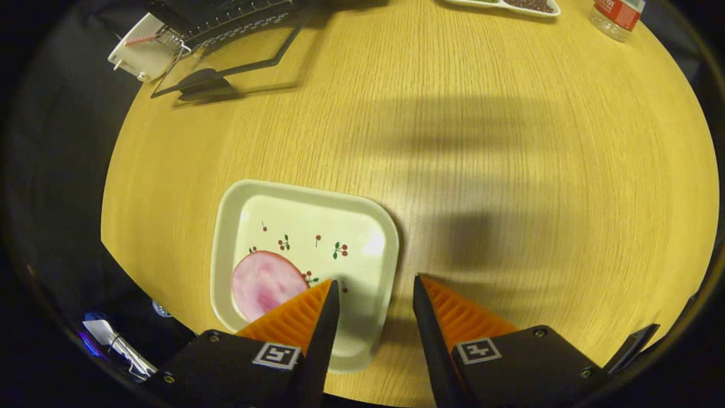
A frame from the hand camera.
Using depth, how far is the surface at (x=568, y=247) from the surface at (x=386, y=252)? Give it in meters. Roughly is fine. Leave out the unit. 0.14
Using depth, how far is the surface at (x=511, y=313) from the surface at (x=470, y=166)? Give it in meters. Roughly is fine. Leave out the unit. 0.13
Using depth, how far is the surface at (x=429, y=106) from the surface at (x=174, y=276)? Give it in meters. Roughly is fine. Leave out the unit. 0.39
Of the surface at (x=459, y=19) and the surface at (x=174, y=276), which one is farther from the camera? surface at (x=174, y=276)
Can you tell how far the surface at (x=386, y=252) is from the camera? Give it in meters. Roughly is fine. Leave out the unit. 0.17
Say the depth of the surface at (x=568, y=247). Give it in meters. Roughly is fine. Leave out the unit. 0.13
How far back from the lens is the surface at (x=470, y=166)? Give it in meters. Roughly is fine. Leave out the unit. 0.16
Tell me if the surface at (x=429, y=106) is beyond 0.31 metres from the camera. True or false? False
